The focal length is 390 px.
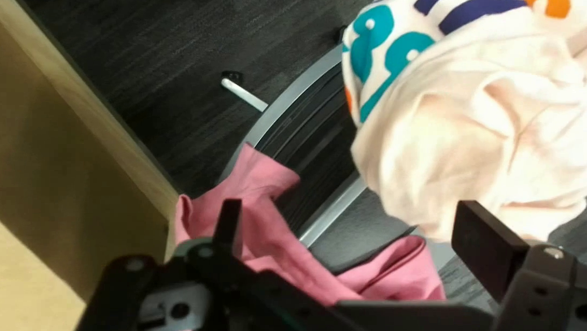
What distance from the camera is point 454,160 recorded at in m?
0.184

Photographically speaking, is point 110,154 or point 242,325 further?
point 110,154

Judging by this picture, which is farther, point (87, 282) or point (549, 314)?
point (87, 282)

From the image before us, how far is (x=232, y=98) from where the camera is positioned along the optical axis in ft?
4.175

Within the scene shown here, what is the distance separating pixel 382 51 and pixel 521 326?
149 millimetres

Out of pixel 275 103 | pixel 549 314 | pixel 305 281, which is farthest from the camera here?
pixel 275 103

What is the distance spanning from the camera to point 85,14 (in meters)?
1.104

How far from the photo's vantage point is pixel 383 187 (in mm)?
193

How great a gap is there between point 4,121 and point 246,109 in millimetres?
964

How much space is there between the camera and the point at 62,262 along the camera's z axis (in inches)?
12.22

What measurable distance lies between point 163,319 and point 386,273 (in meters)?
0.178

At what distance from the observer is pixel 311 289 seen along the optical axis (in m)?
0.240

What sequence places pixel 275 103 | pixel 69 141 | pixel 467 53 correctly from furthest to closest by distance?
1. pixel 275 103
2. pixel 69 141
3. pixel 467 53

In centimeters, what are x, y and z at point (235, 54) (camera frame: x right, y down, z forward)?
(-18.2, -35.0, 122.7)

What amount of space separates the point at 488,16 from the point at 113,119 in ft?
1.576

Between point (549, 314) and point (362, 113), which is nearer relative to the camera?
point (549, 314)

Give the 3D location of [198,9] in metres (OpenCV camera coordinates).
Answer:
(-0.285, -0.467, 1.162)

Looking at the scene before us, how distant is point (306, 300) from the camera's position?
8.9 cm

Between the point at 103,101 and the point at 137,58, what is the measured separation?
0.720m

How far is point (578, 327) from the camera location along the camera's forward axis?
117mm

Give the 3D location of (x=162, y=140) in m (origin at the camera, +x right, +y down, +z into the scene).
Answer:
(-0.427, -0.082, 1.267)

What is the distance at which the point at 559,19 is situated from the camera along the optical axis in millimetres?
194

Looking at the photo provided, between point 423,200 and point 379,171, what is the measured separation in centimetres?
2.5
